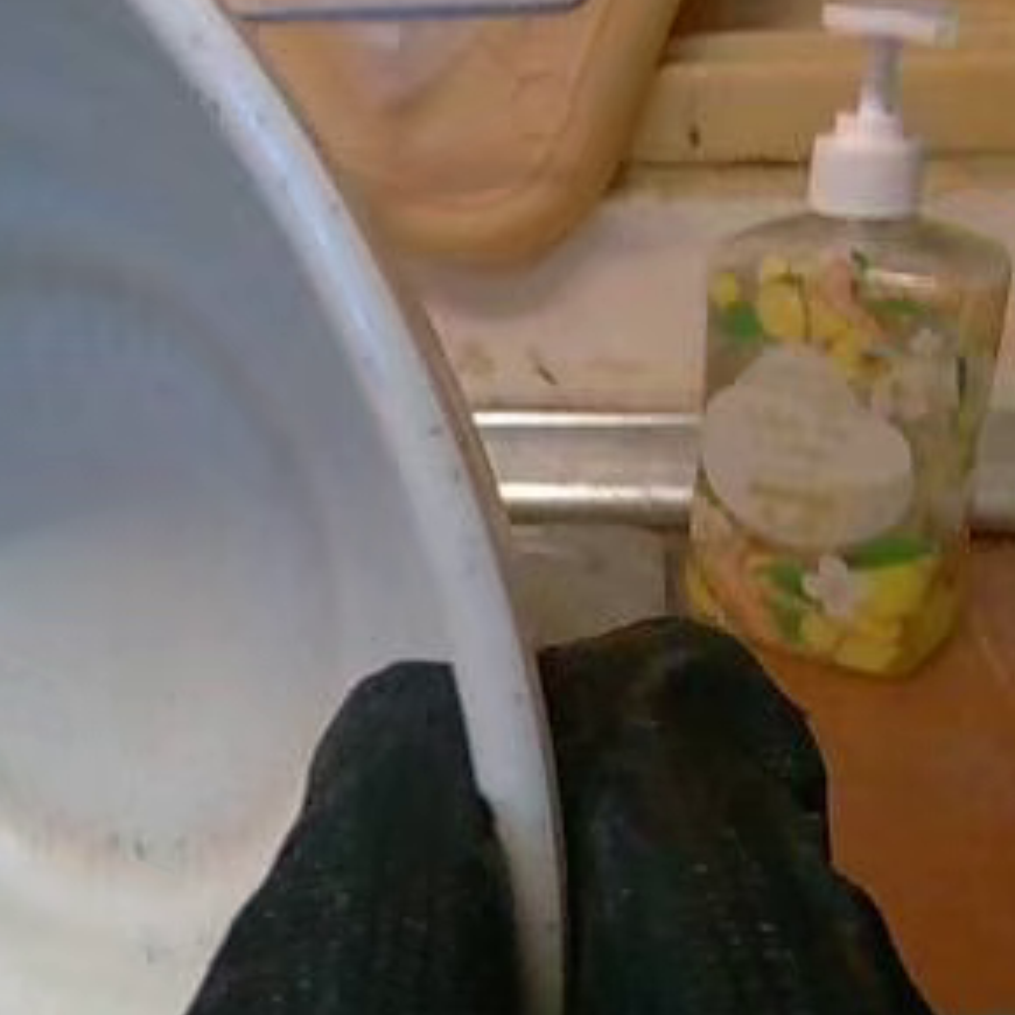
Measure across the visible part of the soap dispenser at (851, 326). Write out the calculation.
Actual span: about 18.4 cm
Edges: (802, 652), (902, 1)
Span in the image = sqrt((902 - 802)^2 + (652 - 1)^2) = 659 px
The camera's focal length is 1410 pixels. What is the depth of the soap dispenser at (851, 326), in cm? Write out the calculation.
Distance from the camera = focal length * actual span / span in the image = 1410 * 18.4 / 659 = 39.4 cm
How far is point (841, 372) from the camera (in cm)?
39.0
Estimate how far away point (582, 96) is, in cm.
48.4
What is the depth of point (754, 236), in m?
0.406
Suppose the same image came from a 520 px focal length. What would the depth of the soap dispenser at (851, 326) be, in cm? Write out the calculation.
Distance from the camera = focal length * actual span / span in the image = 520 * 18.4 / 659 = 14.5 cm
